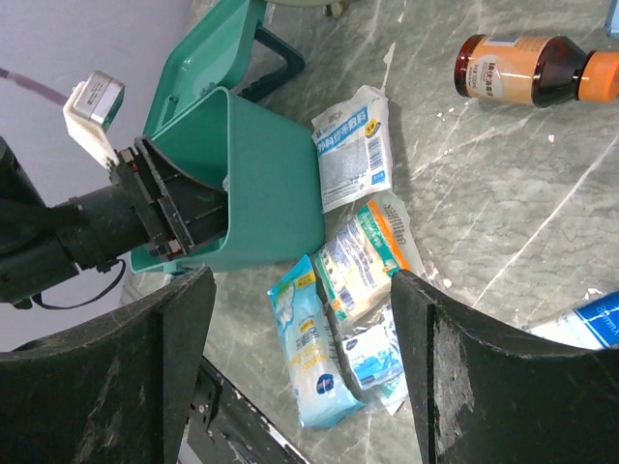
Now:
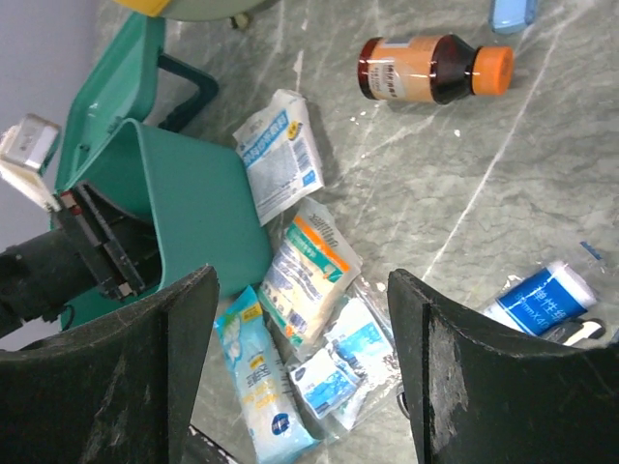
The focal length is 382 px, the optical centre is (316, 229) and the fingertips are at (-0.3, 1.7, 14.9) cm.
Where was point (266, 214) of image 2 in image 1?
[330, 202]
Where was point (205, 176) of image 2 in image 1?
[282, 154]
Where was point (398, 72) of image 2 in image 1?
[499, 71]
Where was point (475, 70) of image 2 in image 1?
[584, 75]
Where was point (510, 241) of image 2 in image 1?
[595, 253]
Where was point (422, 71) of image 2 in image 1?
[525, 71]
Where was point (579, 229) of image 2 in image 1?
out of view
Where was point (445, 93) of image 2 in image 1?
[546, 96]
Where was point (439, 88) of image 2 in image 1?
[541, 90]
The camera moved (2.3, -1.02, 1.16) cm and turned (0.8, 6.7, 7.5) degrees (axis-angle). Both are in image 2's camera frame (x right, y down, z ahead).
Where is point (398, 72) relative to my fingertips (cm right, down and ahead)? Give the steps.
Same point in image 1: (499, 71)
Lens distortion: small
Corrected for the turn = (499, 71) rotated by (-0.8, -6.7, -7.5) degrees = (426, 65)
Disparity in x = 426 - 398 = 28 px
Pixels from centre = 426 - 316 = 110 px
Depth = (focal length · move right - pixels from centre · move ahead) / disparity = (382 · 2.3 - 110 · 1.16) / 28 = (878.6 - 127.6) / 28 = 751 / 28 = 26.8 cm
Right of the camera = (x - centre x) · depth / focal length = (398 - 316) · 26.8 / 382 = 5.8 cm
Down from the camera = (y - centre y) · depth / focal length = (72 - 229) · 26.8 / 382 = -11.0 cm
From the fingertips = (right, down, depth) - fingertips = (5.8, -11.0, 26.8) - (-0.3, 1.7, 14.9) = (6.1, -12.7, 11.9) cm
Is that point where the fingertips would close? no
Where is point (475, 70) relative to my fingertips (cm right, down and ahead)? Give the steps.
Same point in image 1: (584, 75)
Lens distortion: small, but the shift is too small to rely on once the turn is undone
Depth ≈ 23.5 cm
Right of the camera ≈ 9.9 cm
Down from the camera ≈ -9.9 cm
From the fingertips = (right, down, depth) - fingertips = (9.9, -9.9, 23.5) - (-0.3, 1.7, 14.9) = (10.2, -11.6, 8.6) cm
Is that point where the fingertips would close? no
